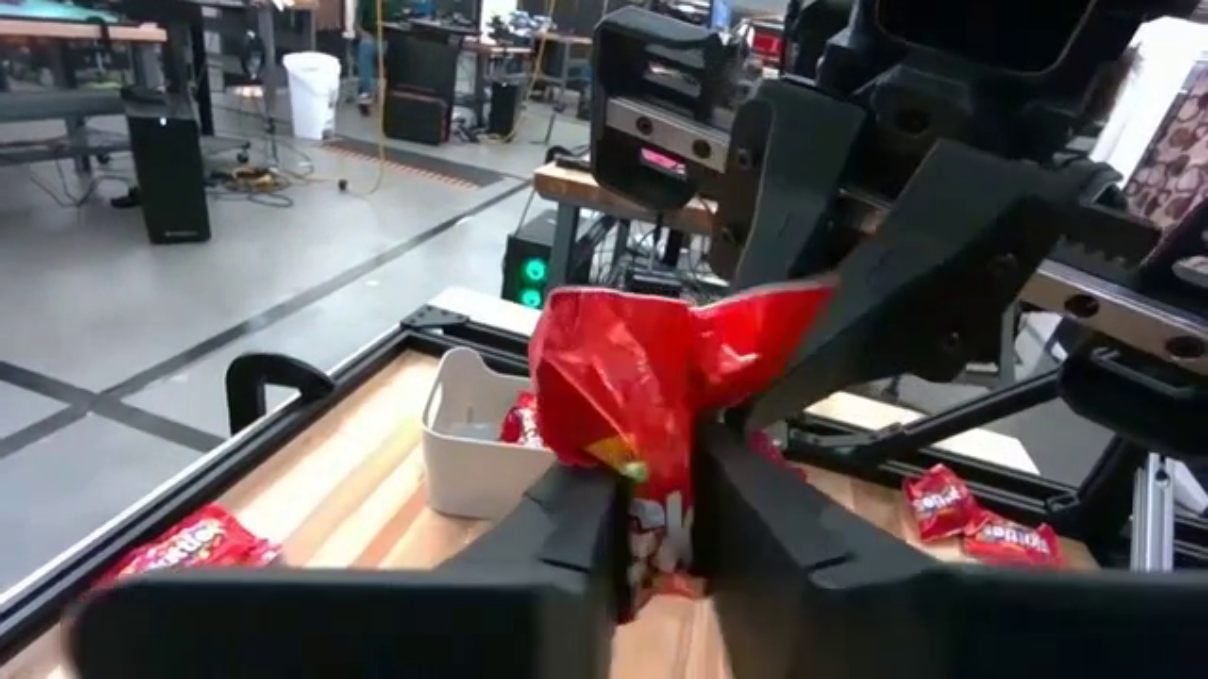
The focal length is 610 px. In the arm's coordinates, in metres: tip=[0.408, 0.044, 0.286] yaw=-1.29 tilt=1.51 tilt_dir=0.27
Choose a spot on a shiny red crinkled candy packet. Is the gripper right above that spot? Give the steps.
Shiny red crinkled candy packet: at (650, 385)
Spot straight below the gripper: (664, 451)
Gap right in the image ≈ -0.007 m
Gap up in the image ≈ -0.011 m, after correcting for the viewing angle (in raw pixels, the point is above the landing spot)
Image right, in the arm's axes = (cos(yaw), sin(yaw)) = (cos(-1.29), sin(-1.29)) = (0.277, -0.961)
Image up, in the arm's axes = (-sin(yaw), cos(yaw)) = (0.961, 0.277)
Move = gap right · image right + gap up · image up = -0.007 · (0.277, -0.961) + (-0.011) · (0.961, 0.277) = (-0.013, 0.004) m
Target = tip + move = (0.408, 0.044) + (-0.013, 0.004) = (0.395, 0.048) m
Length of the move = √((-0.013)² + 0.004²) = 0.014 m
Lined up (within 0.02 m)? 0.014 < 0.02, so yes
